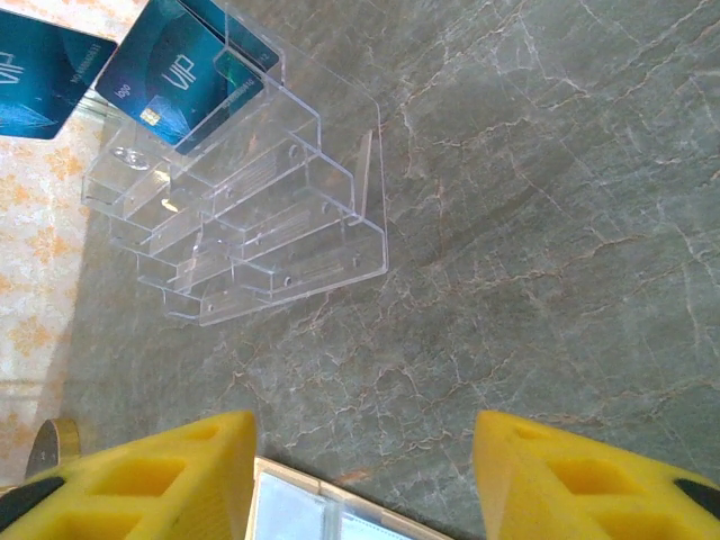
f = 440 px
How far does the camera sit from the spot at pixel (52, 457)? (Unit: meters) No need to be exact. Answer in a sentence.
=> The spot at pixel (52, 457) appears at a camera distance of 0.51 m.
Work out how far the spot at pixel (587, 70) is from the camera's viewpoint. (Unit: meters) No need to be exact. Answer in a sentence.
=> From the viewpoint of this photo, the spot at pixel (587, 70) is 0.17 m away.
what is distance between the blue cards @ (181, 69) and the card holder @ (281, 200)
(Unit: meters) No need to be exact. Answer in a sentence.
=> The direct distance between the blue cards @ (181, 69) and the card holder @ (281, 200) works out to 0.09 m.
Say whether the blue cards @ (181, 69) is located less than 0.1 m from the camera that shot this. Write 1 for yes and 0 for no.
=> 0
